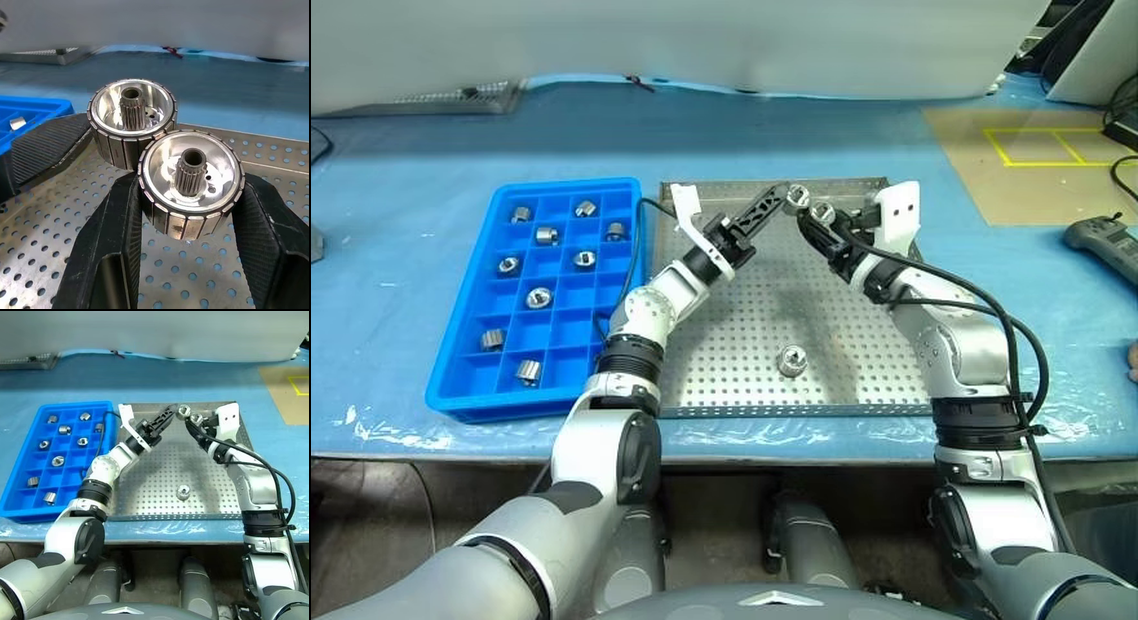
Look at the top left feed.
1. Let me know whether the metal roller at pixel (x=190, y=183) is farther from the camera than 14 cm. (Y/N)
N
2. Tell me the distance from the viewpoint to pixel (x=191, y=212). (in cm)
That's 7.7 cm.
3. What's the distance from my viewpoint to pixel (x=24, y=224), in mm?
About 261 mm.
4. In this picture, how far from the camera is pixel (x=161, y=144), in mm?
About 91 mm from the camera.
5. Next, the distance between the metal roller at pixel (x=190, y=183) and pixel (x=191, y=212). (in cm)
Around 0.9 cm, point to point.
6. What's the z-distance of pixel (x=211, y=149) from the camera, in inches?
Roughly 3.7 in from the viewpoint.
